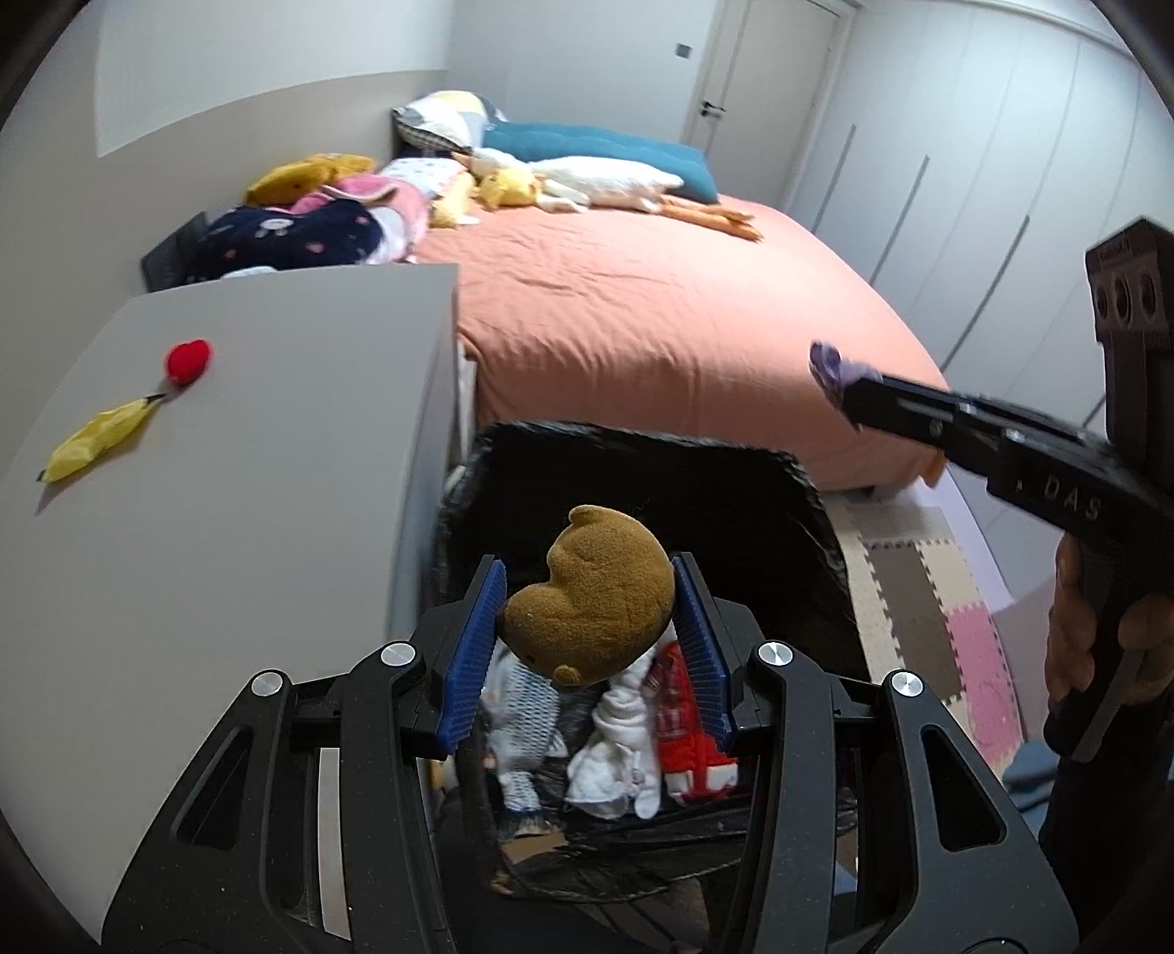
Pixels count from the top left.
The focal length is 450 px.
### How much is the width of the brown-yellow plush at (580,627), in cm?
That'd be about 3.0 centimetres.

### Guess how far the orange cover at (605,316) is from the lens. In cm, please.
It's 94.9 centimetres away.

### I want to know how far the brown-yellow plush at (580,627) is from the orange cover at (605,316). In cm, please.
About 92.7 centimetres, straight-line.

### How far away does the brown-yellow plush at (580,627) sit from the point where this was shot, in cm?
Its depth is about 9.8 centimetres.

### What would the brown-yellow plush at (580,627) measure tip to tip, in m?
I'd put the brown-yellow plush at (580,627) at 0.043 metres.

